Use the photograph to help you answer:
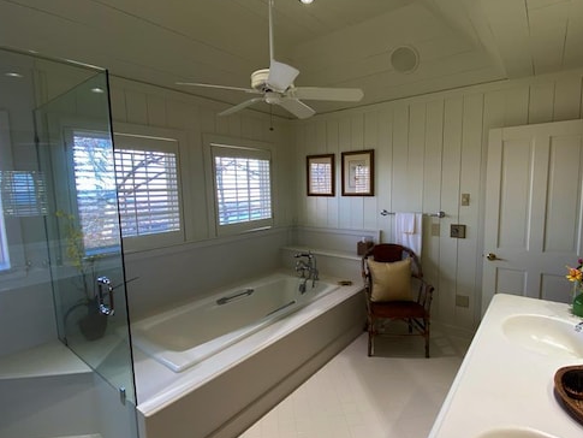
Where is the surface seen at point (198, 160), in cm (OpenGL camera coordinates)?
(-90, 58, -322)

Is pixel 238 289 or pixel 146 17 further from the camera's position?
pixel 238 289

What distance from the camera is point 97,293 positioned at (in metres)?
2.27

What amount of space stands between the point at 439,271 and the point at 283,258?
191 cm

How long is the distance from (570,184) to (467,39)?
136 centimetres

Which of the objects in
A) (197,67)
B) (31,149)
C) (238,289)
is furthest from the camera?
(238,289)

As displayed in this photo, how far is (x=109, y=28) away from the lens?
2.16 m

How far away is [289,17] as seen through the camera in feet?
7.93

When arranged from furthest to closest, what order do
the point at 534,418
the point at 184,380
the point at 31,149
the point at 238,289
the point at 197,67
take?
1. the point at 238,289
2. the point at 197,67
3. the point at 31,149
4. the point at 184,380
5. the point at 534,418

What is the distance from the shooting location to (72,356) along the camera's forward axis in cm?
224

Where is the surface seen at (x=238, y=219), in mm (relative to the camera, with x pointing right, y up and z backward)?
(-576, -8, -3622)

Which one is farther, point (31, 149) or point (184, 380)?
point (31, 149)

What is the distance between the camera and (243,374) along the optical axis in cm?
206

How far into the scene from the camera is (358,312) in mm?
3160

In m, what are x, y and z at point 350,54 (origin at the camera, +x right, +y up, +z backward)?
(0.54, 1.46, -2.78)

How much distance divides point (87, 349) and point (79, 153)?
1.31 metres

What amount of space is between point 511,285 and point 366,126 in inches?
83.1

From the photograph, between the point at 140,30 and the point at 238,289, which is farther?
the point at 238,289

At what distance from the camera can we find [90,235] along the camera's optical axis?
2.28 m

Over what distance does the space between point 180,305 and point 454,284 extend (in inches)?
104

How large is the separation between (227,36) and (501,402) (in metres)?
2.81

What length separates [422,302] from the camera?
10.2 feet

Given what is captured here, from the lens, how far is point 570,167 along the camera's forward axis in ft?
7.31
